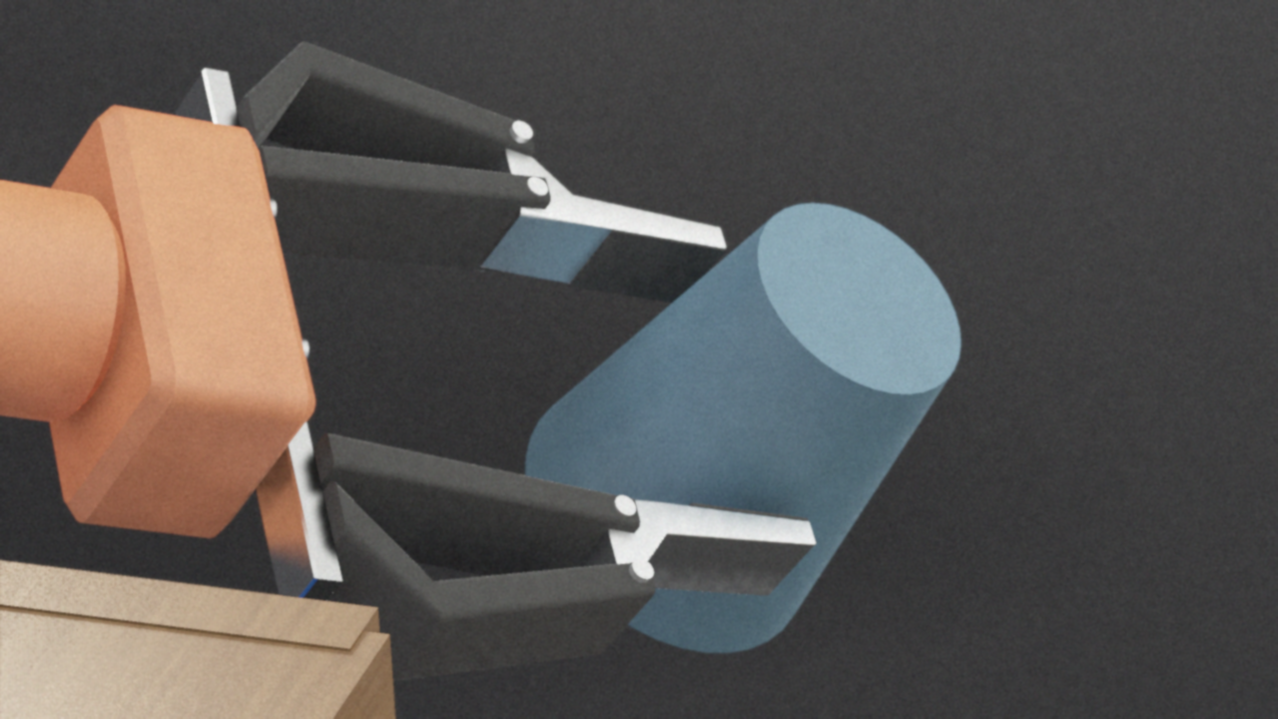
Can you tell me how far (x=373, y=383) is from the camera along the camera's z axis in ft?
3.57

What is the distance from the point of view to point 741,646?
889 millimetres

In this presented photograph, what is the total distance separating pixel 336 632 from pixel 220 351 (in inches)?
9.33

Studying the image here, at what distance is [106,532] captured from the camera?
3.539 feet

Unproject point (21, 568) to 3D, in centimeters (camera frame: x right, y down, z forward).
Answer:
(-8.2, 2.8, 56.2)

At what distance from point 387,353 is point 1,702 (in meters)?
0.56

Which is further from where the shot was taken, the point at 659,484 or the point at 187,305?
the point at 659,484

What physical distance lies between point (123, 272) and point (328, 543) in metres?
0.06

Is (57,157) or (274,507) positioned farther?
(57,157)

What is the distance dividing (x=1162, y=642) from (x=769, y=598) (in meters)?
0.36

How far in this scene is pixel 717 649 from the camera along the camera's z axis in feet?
2.90

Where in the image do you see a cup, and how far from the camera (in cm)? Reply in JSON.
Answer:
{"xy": [763, 401], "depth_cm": 84.3}

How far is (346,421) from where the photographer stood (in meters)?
1.09

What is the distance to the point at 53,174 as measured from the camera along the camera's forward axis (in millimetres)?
1032

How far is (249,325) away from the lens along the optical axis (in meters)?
0.78

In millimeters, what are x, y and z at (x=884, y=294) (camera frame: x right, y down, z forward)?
(50, -13, 858)

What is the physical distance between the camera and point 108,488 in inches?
30.87

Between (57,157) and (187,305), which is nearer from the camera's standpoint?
(187,305)
